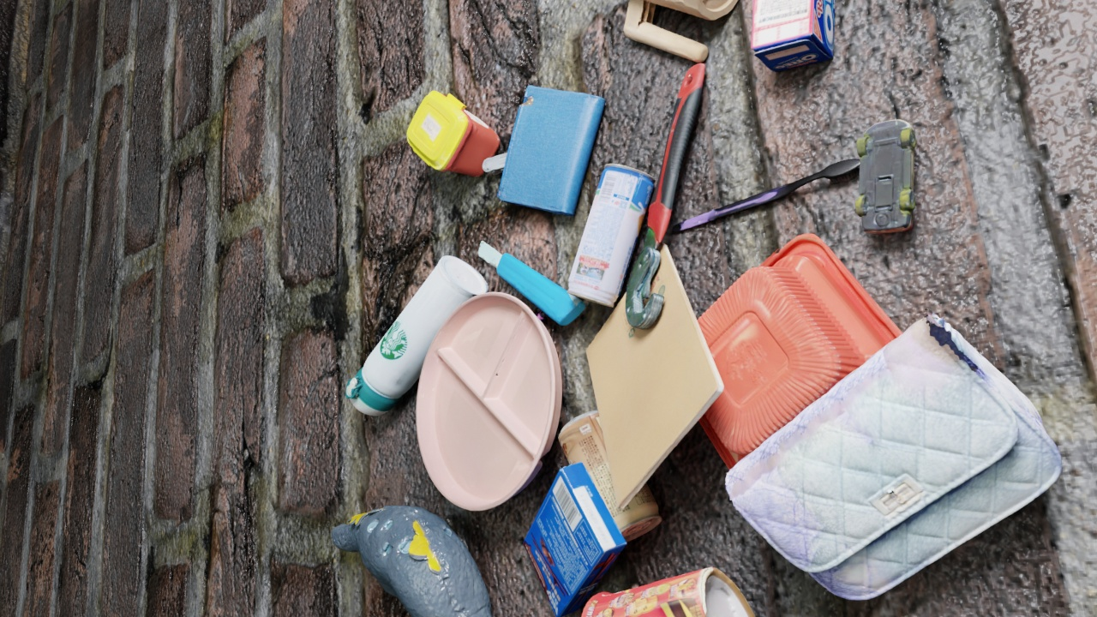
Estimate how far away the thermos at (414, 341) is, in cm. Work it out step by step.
Opposite edges: (471, 265), (357, 410)
Physical size across the line of sight ≈ 22.2 cm
Size in pixels = √((471 − 357)² + (410 − 265)²) = 184 px
Focal length ≈ 790 px
Depth = focal length × physical size ÷ size in pixels = 790 × 22.2 ÷ 184 = 95.3 cm
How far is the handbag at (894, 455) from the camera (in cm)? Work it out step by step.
Opposite edges: (783, 557), (1010, 381)
Physical size across the line of sight ≈ 20.1 cm
Size in pixels = √((1010 − 783)² + (557 − 381)²) = 287 px
Depth = focal length × physical size ÷ size in pixels = 790 × 20.1 ÷ 287 = 55.3 cm
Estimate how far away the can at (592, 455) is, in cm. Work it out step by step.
Opposite edges: (571, 419), (648, 532)
Physical size across the line of sight ≈ 12.9 cm
Size in pixels = √((648 − 571)² + (532 − 419)²) = 137 px
Depth = focal length × physical size ÷ size in pixels = 790 × 12.9 ÷ 137 = 74.4 cm
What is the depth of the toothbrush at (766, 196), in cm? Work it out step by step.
Opposite edges: (672, 229), (860, 162)
Physical size across the line of sight ≈ 18.0 cm
Size in pixels = √((860 − 672)² + (229 − 162)²) = 200 px
Depth = focal length × physical size ÷ size in pixels = 790 × 18.0 ÷ 200 = 71.1 cm
